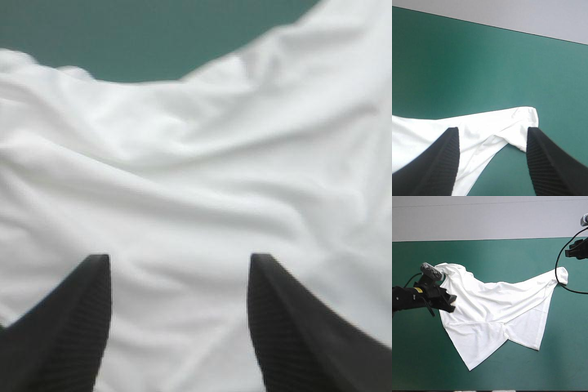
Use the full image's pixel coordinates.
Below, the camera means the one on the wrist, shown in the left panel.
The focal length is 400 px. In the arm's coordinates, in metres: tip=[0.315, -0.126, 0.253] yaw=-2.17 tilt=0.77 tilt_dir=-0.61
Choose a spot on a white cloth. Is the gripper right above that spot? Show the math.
White cloth: pixel (190, 188)
Spot straight below the gripper: (181, 320)
Offset right in the picture ≈ 0.009 m
Offset up in the picture ≈ 0.100 m
Picture right, in the arm's axes = (cos(yaw), sin(yaw)) = (cos(-2.17), sin(-2.17)) = (-0.564, -0.826)
Picture up, in the arm's axes = (-sin(yaw), cos(yaw)) = (0.826, -0.564)
Move = offset right · picture right + offset up · picture up = 0.009 · (-0.564, -0.826) + 0.100 · (0.826, -0.564) = (0.078, -0.064) m
Goal = tip + move = (0.315, -0.126) + (0.078, -0.064) = (0.393, -0.190) m
Distance to move = √(0.078² + (-0.064)²) = 0.101 m
Lined up (within 0.02 m)? 0.101 ≥ 0.02, so no
